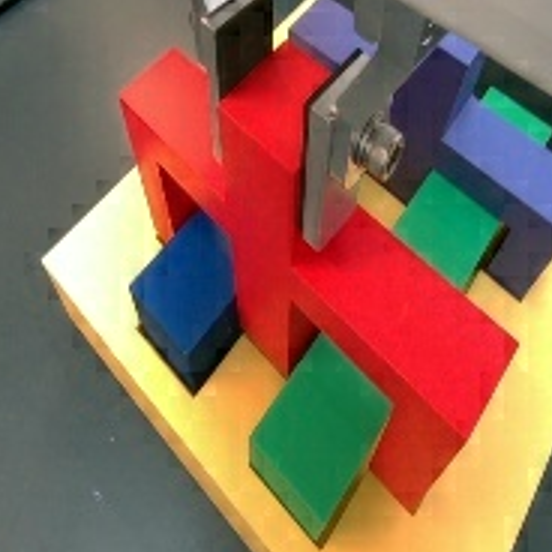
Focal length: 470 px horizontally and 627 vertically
The point at <445, 286> appears at a camera distance of 6.1 inches.
Between the point at <100, 127> and the point at <445, 286>, the distance is 10.9 inches.
Between the point at <457, 106> and the point at <100, 127>, the greater distance from the camera belongs to the point at <100, 127>.
The point at <364, 382> sits 7.3 inches from the camera.
The point at <457, 106> and the point at <364, 382> are 4.3 inches apart.
Going straight from the point at <538, 373> to the point at <499, 145> covers 3.3 inches.
Looking through the camera, the point at <499, 145> is about 8.8 inches away.
From the lens, the point at <118, 478> is about 9.7 inches away.
